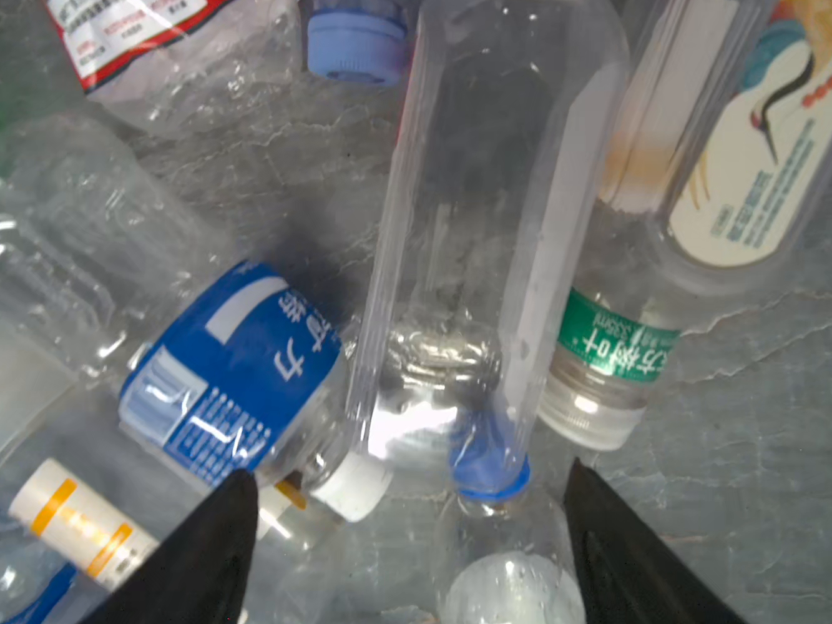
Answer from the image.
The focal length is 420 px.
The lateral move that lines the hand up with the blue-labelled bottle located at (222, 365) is six centimetres left.
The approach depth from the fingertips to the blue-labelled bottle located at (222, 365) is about four centimetres.
